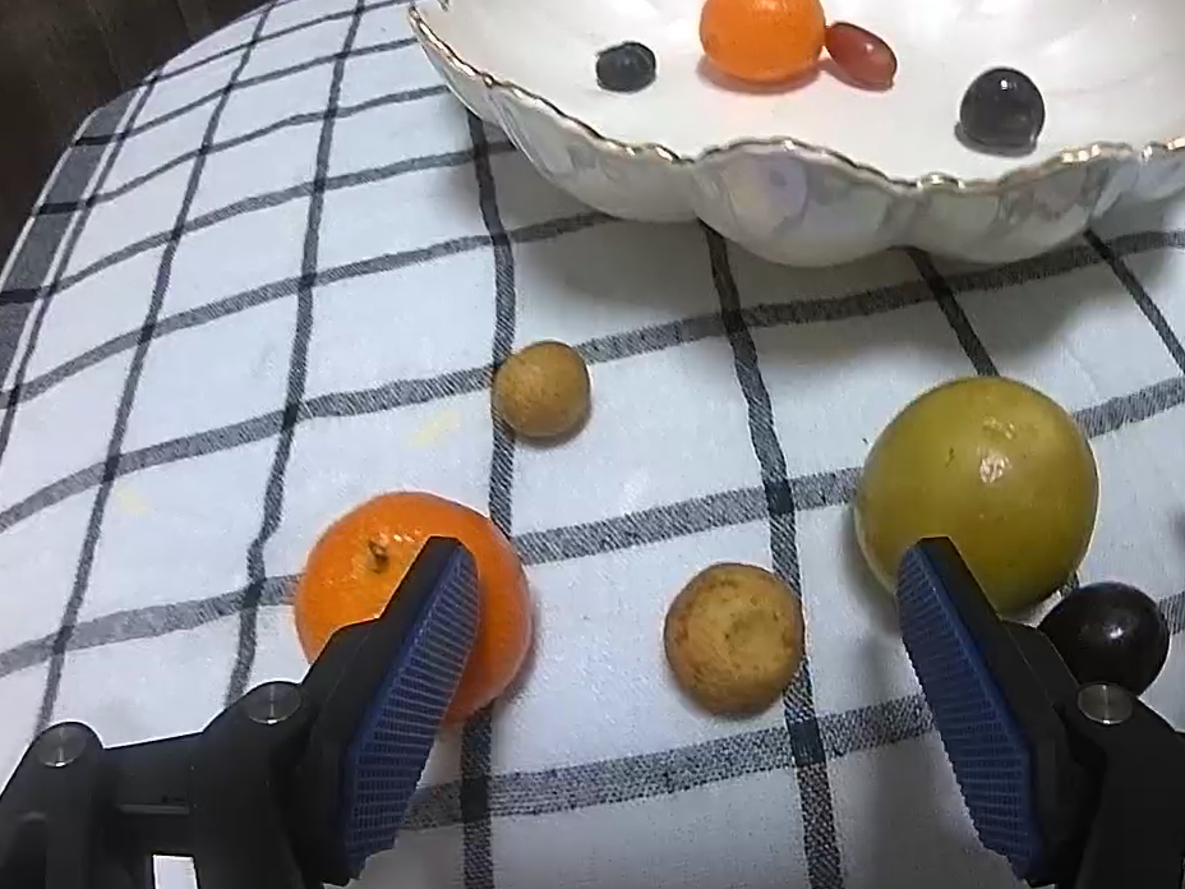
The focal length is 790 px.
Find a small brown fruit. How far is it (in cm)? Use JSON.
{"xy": [733, 635], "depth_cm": 12.9}
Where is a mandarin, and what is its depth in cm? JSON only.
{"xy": [761, 27], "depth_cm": 25.1}
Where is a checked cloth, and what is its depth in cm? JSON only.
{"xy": [211, 296], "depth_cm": 22.4}
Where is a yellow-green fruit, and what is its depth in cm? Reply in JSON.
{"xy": [976, 483], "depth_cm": 12.6}
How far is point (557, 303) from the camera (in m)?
0.216
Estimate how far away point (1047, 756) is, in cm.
6.7
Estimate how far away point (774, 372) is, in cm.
19.6
